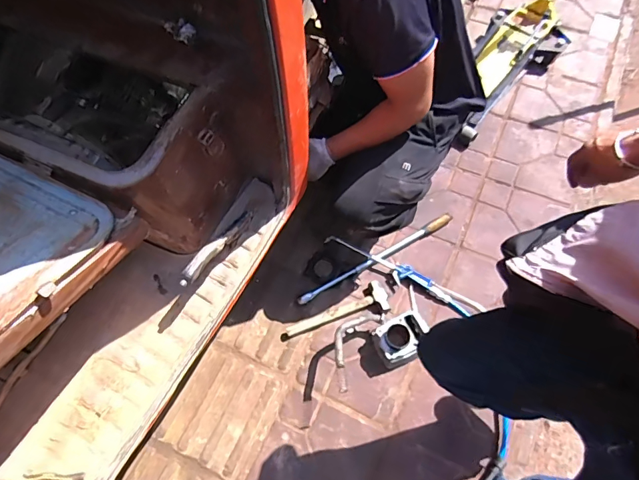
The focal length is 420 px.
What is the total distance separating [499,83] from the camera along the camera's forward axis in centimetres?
164.3

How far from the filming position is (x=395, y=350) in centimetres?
115.1

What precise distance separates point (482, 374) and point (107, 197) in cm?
71.6

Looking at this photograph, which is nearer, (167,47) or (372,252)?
(167,47)

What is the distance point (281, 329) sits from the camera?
1.283m

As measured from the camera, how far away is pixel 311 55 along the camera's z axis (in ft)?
3.582

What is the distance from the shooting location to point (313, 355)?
4.131 feet

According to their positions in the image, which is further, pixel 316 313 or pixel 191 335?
pixel 316 313

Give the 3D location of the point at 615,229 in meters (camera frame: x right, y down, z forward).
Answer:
(0.305, -0.011, 0.428)

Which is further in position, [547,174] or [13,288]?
[547,174]

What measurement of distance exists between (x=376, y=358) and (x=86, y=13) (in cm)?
109.8

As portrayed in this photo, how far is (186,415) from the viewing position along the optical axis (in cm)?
120.1

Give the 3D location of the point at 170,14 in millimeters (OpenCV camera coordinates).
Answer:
(-286, -434, 805)

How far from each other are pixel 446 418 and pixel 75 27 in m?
1.282

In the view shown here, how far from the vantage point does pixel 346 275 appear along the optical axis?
4.382 feet

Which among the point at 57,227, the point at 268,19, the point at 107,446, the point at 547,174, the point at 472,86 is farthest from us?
the point at 547,174

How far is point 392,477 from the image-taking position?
1.102 metres

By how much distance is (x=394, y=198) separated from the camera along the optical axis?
1037 millimetres

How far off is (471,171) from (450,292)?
489mm

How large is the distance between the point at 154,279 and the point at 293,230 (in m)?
0.518

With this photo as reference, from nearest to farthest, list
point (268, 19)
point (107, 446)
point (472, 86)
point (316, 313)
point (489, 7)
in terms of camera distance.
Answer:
point (268, 19), point (107, 446), point (472, 86), point (316, 313), point (489, 7)

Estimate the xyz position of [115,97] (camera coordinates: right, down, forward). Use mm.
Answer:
(-554, -386, 1139)

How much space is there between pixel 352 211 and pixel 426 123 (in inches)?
11.14
